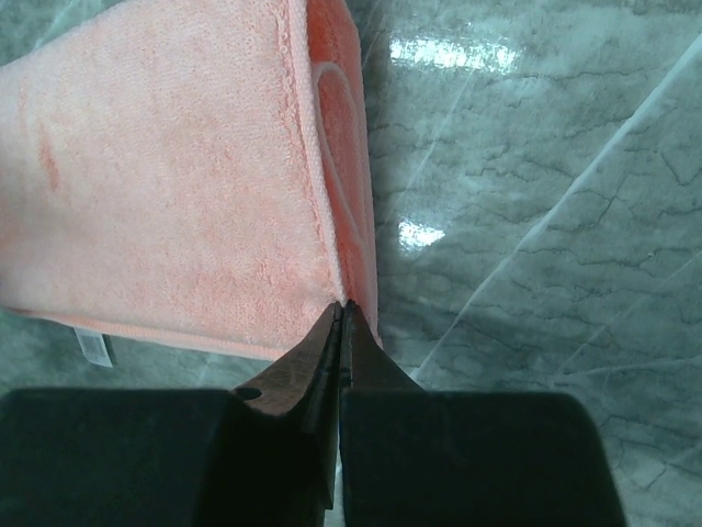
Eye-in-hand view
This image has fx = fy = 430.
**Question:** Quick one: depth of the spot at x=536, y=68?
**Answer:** 11.6 cm.

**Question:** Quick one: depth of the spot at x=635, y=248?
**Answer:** 11.6 cm.

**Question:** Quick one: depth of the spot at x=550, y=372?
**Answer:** 13.7 cm.

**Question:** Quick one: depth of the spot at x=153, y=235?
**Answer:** 18.7 cm.

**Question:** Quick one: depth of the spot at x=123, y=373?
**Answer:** 26.0 cm.

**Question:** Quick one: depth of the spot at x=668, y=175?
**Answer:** 10.9 cm.

